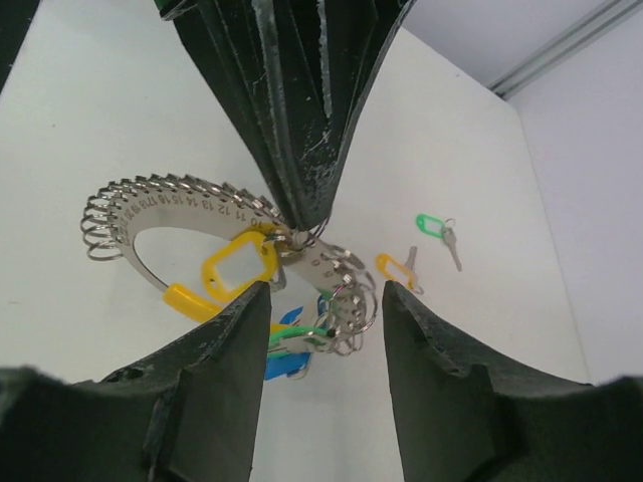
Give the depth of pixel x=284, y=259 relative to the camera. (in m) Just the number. 0.169
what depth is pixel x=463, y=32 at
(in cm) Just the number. 72.6
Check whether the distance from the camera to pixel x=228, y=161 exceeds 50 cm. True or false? False.
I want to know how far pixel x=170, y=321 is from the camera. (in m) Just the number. 0.281
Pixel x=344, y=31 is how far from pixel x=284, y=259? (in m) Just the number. 0.084
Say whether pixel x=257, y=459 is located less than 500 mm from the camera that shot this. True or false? True.
